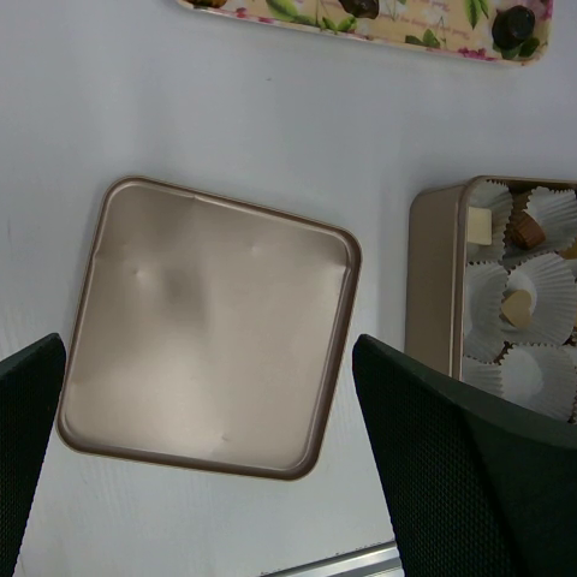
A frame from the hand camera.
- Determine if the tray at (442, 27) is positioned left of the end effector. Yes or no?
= No.
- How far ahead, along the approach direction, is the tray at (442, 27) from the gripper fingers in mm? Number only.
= 294
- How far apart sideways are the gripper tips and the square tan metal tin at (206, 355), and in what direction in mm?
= left: 5
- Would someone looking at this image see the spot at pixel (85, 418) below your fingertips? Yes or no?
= Yes.
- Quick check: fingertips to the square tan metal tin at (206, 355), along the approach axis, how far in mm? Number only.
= 95
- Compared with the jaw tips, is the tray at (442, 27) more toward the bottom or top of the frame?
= Top.
